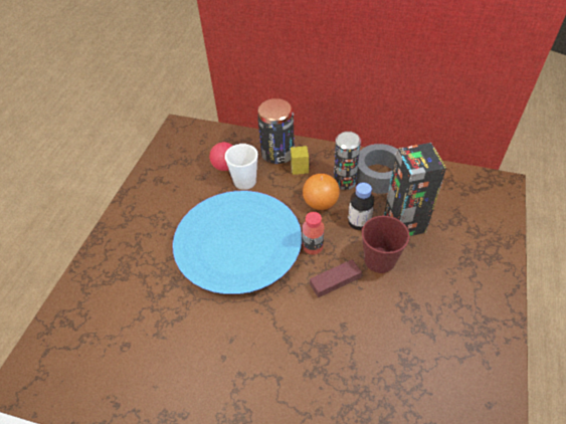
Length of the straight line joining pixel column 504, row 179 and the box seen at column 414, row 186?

~35.0 centimeters

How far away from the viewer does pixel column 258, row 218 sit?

That's 108.6 centimeters.

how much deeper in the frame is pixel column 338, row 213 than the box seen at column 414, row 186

About 17.4 centimeters.

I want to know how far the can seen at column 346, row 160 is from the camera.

Roughly 106.1 centimeters.

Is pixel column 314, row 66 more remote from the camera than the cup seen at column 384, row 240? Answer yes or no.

Yes

